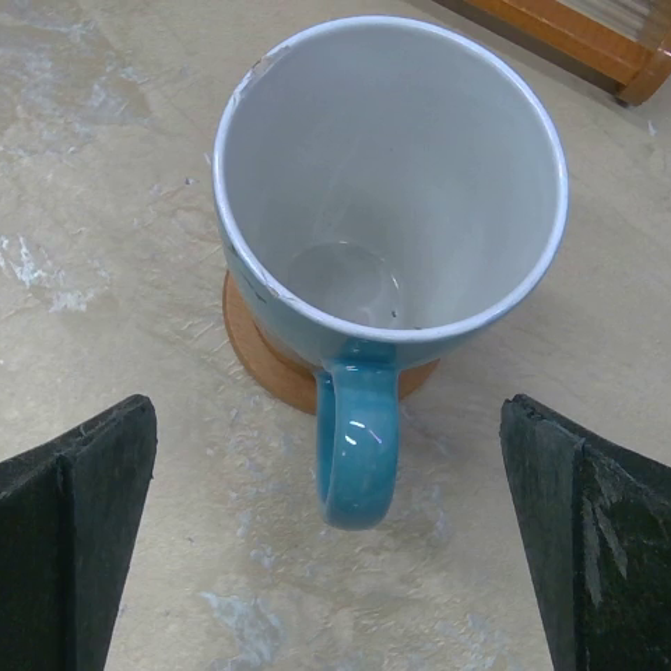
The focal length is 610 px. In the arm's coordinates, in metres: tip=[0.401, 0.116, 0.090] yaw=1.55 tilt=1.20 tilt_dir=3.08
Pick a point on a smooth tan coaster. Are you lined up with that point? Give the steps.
Smooth tan coaster: pixel (287, 380)
Spot straight below the gripper: (327, 407)
Gap right in the picture: about -0.008 m
Gap up in the picture: about 0.025 m
Picture right, in the arm's axes = (cos(yaw), sin(yaw)) = (cos(1.55), sin(1.55)) = (0.021, 1.000)
Picture up, in the arm's axes = (-sin(yaw), cos(yaw)) = (-1.000, 0.021)
Move = gap right * picture right + gap up * picture up = -0.008 * (0.021, 1.000) + 0.025 * (-1.000, 0.021) = (-0.025, -0.007) m
Target = tip + move = (0.401, 0.116) + (-0.025, -0.007) = (0.376, 0.109) m
Length of the move = sqrt((-0.025)^2 + (-0.007)^2) = 0.026 m
Lined up (within 0.02 m)? 0.026 >= 0.02, so no
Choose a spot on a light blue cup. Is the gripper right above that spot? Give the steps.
Light blue cup: pixel (390, 161)
Spot straight below the gripper: (327, 407)
Gap right in the picture: about 0.020 m
Gap up in the picture: about 0.078 m
Picture right, in the arm's axes = (cos(yaw), sin(yaw)) = (cos(1.55), sin(1.55)) = (0.021, 1.000)
Picture up, in the arm's axes = (-sin(yaw), cos(yaw)) = (-1.000, 0.021)
Move = gap right * picture right + gap up * picture up = 0.020 * (0.021, 1.000) + 0.078 * (-1.000, 0.021) = (-0.078, 0.022) m
Target = tip + move = (0.401, 0.116) + (-0.078, 0.022) = (0.323, 0.138) m
Length of the move = sqrt((-0.078)^2 + 0.022^2) = 0.081 m
Lined up (within 0.02 m)? 0.081 >= 0.02, so no
